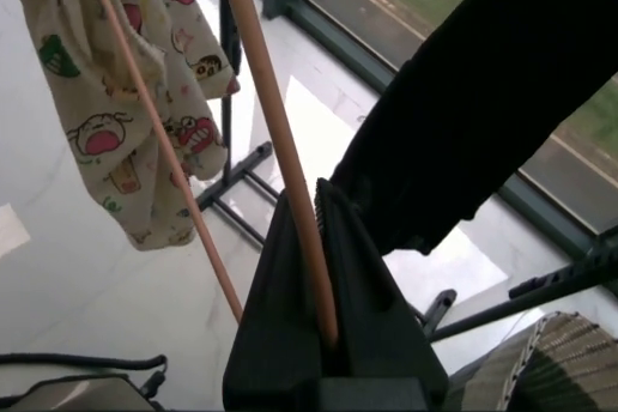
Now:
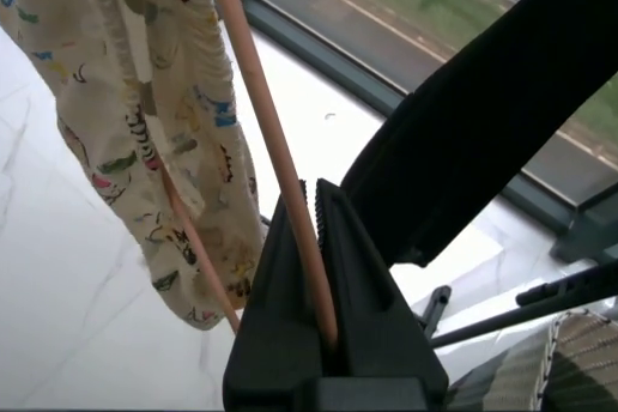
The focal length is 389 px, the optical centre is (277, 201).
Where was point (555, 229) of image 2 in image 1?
[572, 254]
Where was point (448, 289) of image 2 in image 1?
[453, 293]
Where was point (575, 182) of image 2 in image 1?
[598, 211]
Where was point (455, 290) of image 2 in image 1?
[461, 296]
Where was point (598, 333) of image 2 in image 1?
[587, 338]
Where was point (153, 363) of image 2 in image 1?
[167, 317]
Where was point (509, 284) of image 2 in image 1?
hidden
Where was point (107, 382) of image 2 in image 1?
[123, 326]
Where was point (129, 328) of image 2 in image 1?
[150, 283]
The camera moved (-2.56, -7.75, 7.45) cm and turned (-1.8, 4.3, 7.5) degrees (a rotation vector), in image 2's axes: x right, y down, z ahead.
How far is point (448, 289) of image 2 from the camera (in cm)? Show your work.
Same point in image 1: (453, 293)
Lens distortion: small
With the camera's turn undone = (453, 293) rotated by (1.8, -4.3, -7.5) degrees = (427, 257)
Shift in y = 257 − 289 = -32 px
Pixels from centre = 257 − 201 = 56 px
Depth = (focal length × move down − pixels from centre × move ahead) ÷ shift = (389 × (-7.75) − 56 × 7.45) ÷ (-32) = (-3014.75 − 417.2) ÷ (-32) = -3431.95 ÷ (-32) = 107.2 cm
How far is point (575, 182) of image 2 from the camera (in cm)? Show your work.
Same point in image 1: (598, 211)
Lens distortion: too large to triangulate
Estimated depth ≈ 120.5 cm
